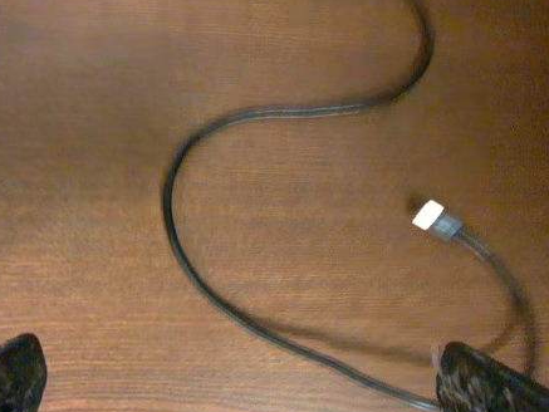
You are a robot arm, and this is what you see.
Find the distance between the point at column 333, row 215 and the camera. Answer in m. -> It's about 0.284 metres away.
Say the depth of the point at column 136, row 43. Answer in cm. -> 28.7 centimetres.
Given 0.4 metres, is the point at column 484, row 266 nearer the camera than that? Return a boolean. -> true
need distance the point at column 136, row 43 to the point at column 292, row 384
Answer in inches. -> I get 10.0 inches.
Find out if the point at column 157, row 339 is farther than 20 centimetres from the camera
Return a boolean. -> true
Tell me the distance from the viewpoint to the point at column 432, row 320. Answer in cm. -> Close to 27.9 centimetres.
